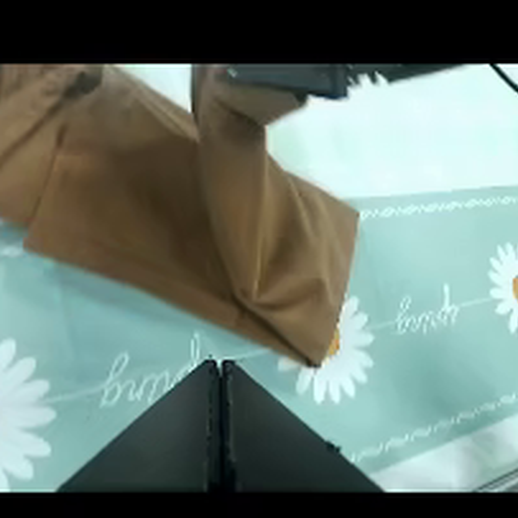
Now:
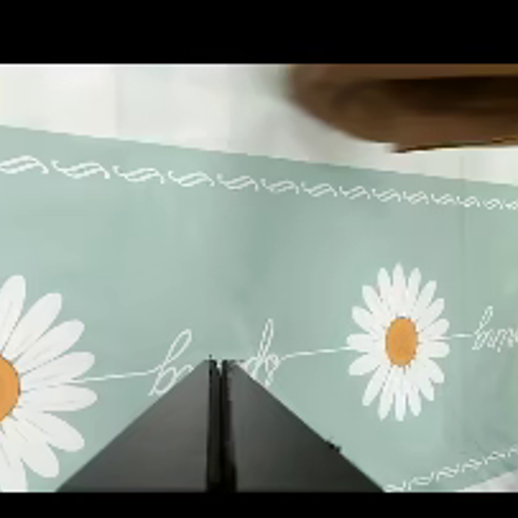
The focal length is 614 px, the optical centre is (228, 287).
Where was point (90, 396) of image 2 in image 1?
[50, 413]
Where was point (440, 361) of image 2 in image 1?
[365, 348]
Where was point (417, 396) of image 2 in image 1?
[349, 381]
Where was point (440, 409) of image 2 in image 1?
[374, 389]
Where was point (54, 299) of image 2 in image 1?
[9, 344]
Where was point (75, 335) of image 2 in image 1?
[30, 369]
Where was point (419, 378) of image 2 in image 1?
[349, 365]
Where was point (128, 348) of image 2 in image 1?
[76, 373]
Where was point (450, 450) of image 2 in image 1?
[393, 423]
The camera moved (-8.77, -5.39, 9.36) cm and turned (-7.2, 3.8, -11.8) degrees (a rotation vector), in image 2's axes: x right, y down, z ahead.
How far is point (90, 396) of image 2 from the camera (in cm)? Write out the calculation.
Same point in image 1: (50, 413)
Lens distortion: small
With the camera's turn undone = (50, 413) rotated by (7.2, -3.8, 11.8) degrees = (-6, 293)
Disparity in y = 293 − 396 = -103 px
Pixels from centre = 293 − 287 = 6 px
Depth = (focal length × move down − pixels from centre × move ahead) ÷ disparity = (614 × (-5.39) − 6 × 9.36) ÷ (-103) = (-3309.46 − 56.16) ÷ (-103) = -3365.62 ÷ (-103) = 32.7 cm
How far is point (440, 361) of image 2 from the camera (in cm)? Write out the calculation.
Same point in image 1: (365, 348)
Lens distortion: small
With the camera's turn undone = (365, 348) rotated by (7.2, -3.8, 11.8) degrees = (315, 293)
Disparity in x = 315 − 440 = -125 px
Pixels from centre = 315 − 228 = 87 px
Depth = (focal length × move right − pixels from centre × move ahead) ÷ disparity = (614 × (-8.77) − 87 × 9.36) ÷ (-125) = (-5384.78 − 814.32) ÷ (-125) = -6199.1 ÷ (-125) = 49.6 cm
